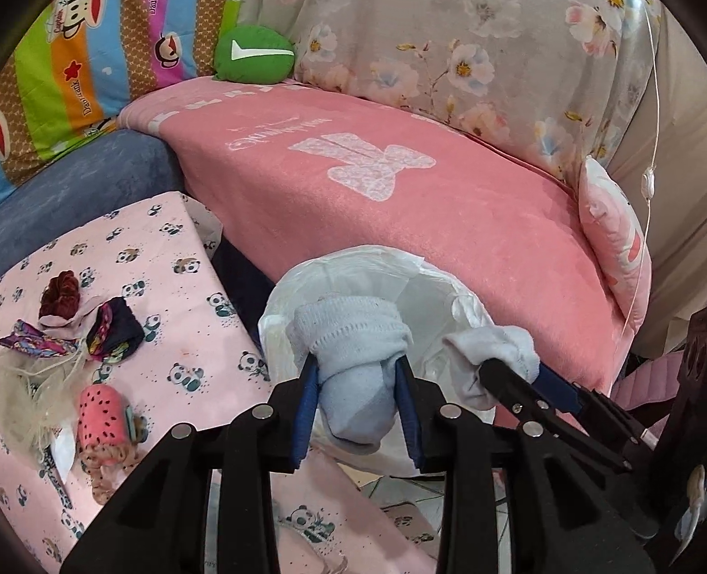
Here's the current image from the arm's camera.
nearer the camera? the pink sofa at pixel [444, 209] or the point at pixel [117, 331]
the point at pixel [117, 331]
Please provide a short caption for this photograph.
Robot grippers holding rolled socks
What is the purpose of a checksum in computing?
A checksum is used to detect errors in data that has been stored or transmitted.
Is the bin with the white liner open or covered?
The bin is open at the top.
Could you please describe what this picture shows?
Black grippers hold light-coloured fabric bundles near a bin with a white liner, between a pink-covered sofa and a surface with a panda-print cover.
What distance separates the point at [539, 315] from the camera in inches? Round it.
about 12 in
